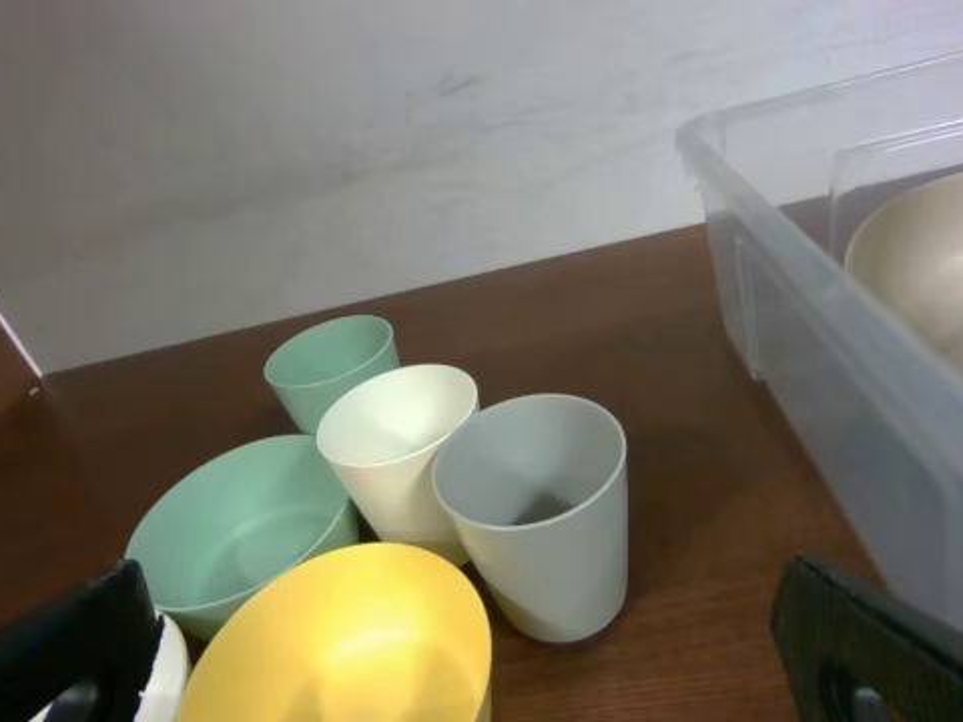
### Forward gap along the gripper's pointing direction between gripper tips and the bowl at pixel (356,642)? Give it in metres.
0.135 metres or so.

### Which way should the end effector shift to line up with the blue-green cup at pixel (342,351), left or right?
My answer: left.

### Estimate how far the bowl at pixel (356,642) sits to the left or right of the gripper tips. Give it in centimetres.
Approximately 5.1 centimetres left.

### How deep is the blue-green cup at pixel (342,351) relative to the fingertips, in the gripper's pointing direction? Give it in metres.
Looks like 0.300 metres.

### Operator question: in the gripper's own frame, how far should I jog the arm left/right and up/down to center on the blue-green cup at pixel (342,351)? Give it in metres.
It's 0.082 metres left and 0.102 metres down in the gripper's frame.

